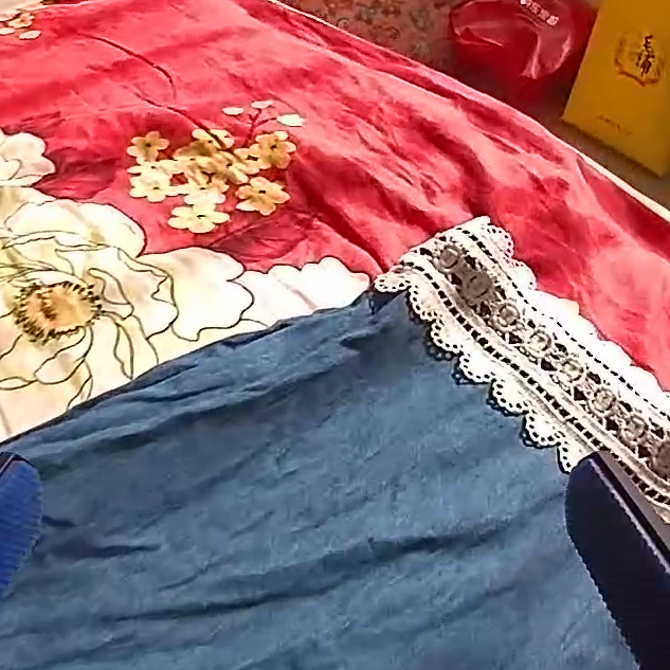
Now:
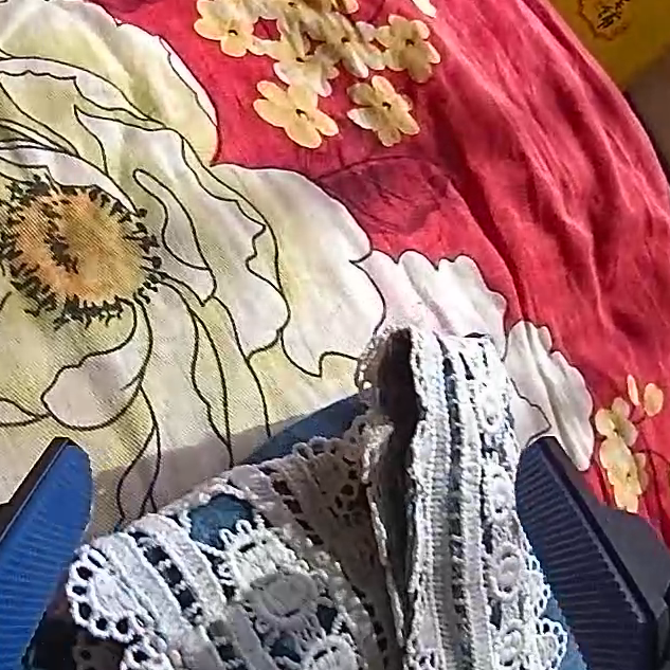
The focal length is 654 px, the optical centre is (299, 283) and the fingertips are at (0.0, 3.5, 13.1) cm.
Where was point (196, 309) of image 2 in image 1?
[119, 322]
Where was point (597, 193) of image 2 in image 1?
[468, 182]
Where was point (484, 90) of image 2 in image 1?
[335, 153]
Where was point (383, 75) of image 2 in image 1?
[259, 175]
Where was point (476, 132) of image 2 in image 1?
[331, 181]
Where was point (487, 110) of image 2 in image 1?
[337, 164]
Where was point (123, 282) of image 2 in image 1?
[80, 318]
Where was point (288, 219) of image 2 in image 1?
[184, 269]
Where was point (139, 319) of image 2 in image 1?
[87, 332]
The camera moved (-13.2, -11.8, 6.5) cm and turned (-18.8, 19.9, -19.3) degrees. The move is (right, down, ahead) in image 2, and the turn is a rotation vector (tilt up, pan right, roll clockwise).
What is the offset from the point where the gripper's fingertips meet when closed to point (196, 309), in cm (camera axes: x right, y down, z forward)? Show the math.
In image 1: (119, 322)
Lens distortion: small
Corrected for the turn = (119, 322) rotated by (18.8, -19.9, 19.3) degrees = (-143, -33)
Shift in y = -33 - 309 = -342 px
Pixels from centre = -33 - 283 = -316 px
Depth = (focal length * move down - pixels from centre * move ahead) / shift = (654 * (-11.8) - (-316) * 6.5) / (-342) = (-7717.2 - (-2054)) / (-342) = -5663.2 / (-342) = 16.6 cm
Right of the camera = (x - centre x) * depth / focal length = (196 - 299) * 16.6 / 654 = -2.6 cm
Down from the camera = (y - centre y) * depth / focal length = (309 - 283) * 16.6 / 654 = 0.7 cm
Offset = (right, down, depth) - fingertips = (-2.6, 0.7, 16.6) - (0.0, 3.5, 13.1) = (-2.6, -2.8, 3.5) cm
Is that point where the fingertips would close? no
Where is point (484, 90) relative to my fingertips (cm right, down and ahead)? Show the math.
In image 1: (335, 153)
Lens distortion: large, but it mostly cancels out here
Corrected for the turn = (335, 153) rotated by (18.8, -19.9, 19.3) degrees = (184, -120)
Shift in x = 184 - 484 = -300 px
Pixels from centre = 184 - 299 = -115 px
Depth = (focal length * move right - pixels from centre * move ahead) / shift = (654 * (-13.2) - (-115) * 6.5) / (-300) = (-8632.8 - (-747.5)) / (-300) = -7885.3 / (-300) = 26.3 cm
Right of the camera ≈ 7.9 cm
Down from the camera ≈ -8.2 cm
Offset = (right, down, depth) - fingertips = (7.9, -8.2, 26.3) - (0.0, 3.5, 13.1) = (7.9, -11.7, 13.2) cm
Is that point where the fingertips would close? no
